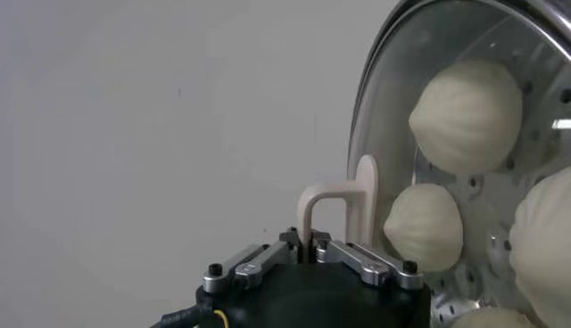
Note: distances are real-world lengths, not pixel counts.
The straight-line distance between point (124, 282) and point (162, 56) is 0.375 m.
The depth of point (106, 154) is 0.471 m.
The depth of point (162, 56) is 0.460 m.
Point (151, 35) has a depth from the camera of 0.457 m.
